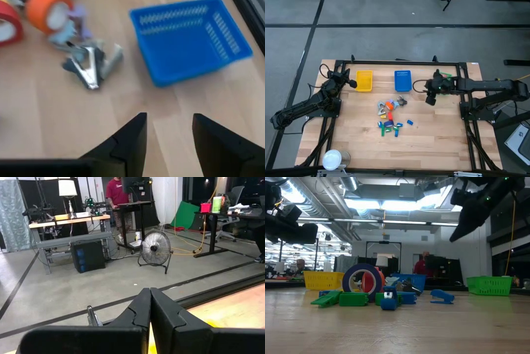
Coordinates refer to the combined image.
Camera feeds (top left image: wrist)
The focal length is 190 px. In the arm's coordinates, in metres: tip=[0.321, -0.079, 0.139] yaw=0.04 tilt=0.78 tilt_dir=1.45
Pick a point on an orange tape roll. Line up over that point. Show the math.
Orange tape roll: at (50, 11)
Where the gripper would land: (143, 150)
Gap right in the image ≈ -0.132 m
Gap up in the image ≈ 0.165 m
Image right, in the arm's axes = (cos(yaw), sin(yaw)) = (cos(0.04), sin(0.04)) = (0.999, 0.040)
Image up, in the arm's axes = (-sin(yaw), cos(yaw)) = (-0.040, 0.999)
Move = gap right · image right + gap up · image up = -0.132 · (0.999, 0.040) + 0.165 · (-0.040, 0.999) = (-0.138, 0.160) m
New position = tip + move = (0.321, -0.079) + (-0.138, 0.160) = (0.183, 0.081) m
Length of the move = √((-0.138)² + 0.160²) = 0.211 m
Lined up before moving (within 0.02 m)? 0.211 ≥ 0.02, so no
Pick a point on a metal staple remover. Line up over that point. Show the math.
Metal staple remover: at (88, 64)
Where the gripper would land: (143, 150)
Gap right in the image ≈ -0.085 m
Gap up in the image ≈ 0.119 m
Image right, in the arm's axes = (cos(yaw), sin(yaw)) = (cos(0.04), sin(0.04)) = (0.999, 0.040)
Image up, in the arm's axes = (-sin(yaw), cos(yaw)) = (-0.040, 0.999)
Move = gap right · image right + gap up · image up = -0.085 · (0.999, 0.040) + 0.119 · (-0.040, 0.999) = (-0.090, 0.115) m
New position = tip + move = (0.321, -0.079) + (-0.090, 0.115) = (0.231, 0.036) m
Length of the move = √((-0.090)² + 0.115²) = 0.146 m
Lined up before moving (within 0.02 m)? 0.146 ≥ 0.02, so no
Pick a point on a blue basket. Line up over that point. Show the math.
Blue basket: at (187, 38)
Where the gripper would land: (143, 150)
Gap right in the image ≈ 0.070 m
Gap up in the image ≈ 0.185 m
Image right, in the arm's axes = (cos(yaw), sin(yaw)) = (cos(0.04), sin(0.04)) = (0.999, 0.040)
Image up, in the arm's axes = (-sin(yaw), cos(yaw)) = (-0.040, 0.999)
Move = gap right · image right + gap up · image up = 0.070 · (0.999, 0.040) + 0.185 · (-0.040, 0.999) = (0.063, 0.188) m
New position = tip + move = (0.321, -0.079) + (0.063, 0.188) = (0.384, 0.109) m
Length of the move = √(0.063² + 0.188²) = 0.198 m
Lined up before moving (within 0.02 m)? 0.198 ≥ 0.02, so no
